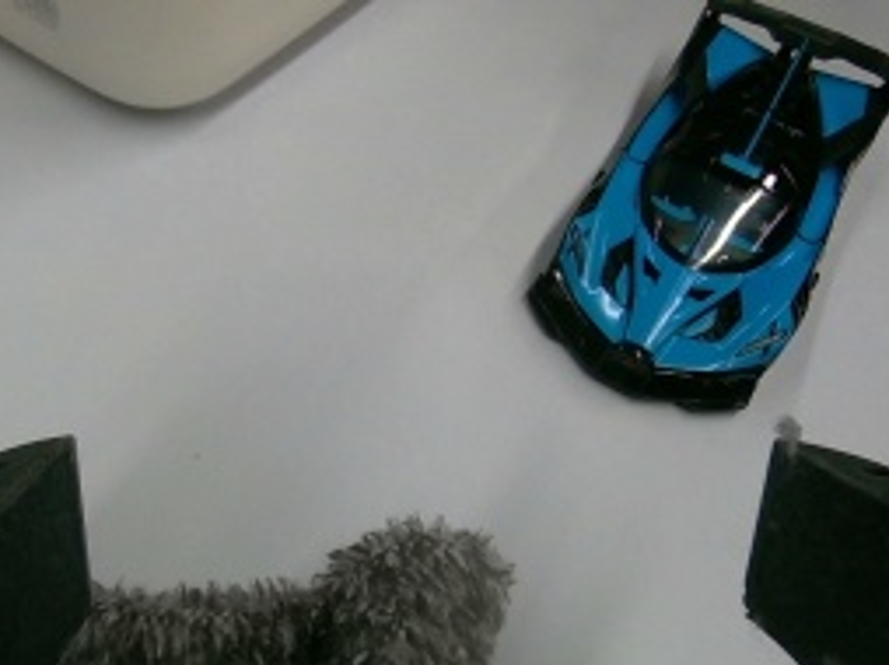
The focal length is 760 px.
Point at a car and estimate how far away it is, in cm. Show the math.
Location: (673, 288)
Opposite edges: (617, 150), (818, 257)
Size in pixels = sqrt((818 - 617)**2 + (257 - 150)**2) = 228 px
Real size ~ 6.4 cm
Depth = focal length * real size / size in pixels = 760 * 6.4 / 228 = 21.3 cm
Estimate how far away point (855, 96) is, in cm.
23.9
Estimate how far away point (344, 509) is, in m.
0.19
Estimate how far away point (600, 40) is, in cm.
29.0
